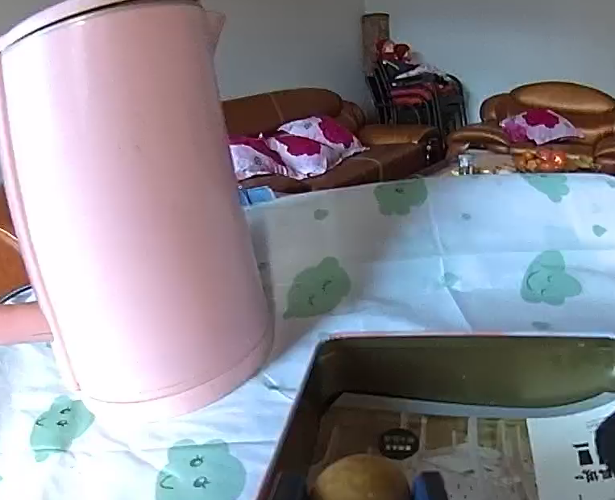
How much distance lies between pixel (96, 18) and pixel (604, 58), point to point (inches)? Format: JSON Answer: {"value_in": 173}
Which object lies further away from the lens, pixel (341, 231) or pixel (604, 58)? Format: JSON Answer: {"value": "pixel (604, 58)"}
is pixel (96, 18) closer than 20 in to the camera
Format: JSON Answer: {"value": true}
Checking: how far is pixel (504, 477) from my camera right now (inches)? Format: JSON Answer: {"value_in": 7}
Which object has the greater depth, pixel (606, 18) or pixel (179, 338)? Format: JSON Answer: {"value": "pixel (606, 18)"}
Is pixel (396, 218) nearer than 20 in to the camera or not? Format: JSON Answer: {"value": true}
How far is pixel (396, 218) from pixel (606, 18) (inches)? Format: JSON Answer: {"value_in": 168}
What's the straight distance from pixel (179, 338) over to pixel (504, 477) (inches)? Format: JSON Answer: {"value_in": 7}
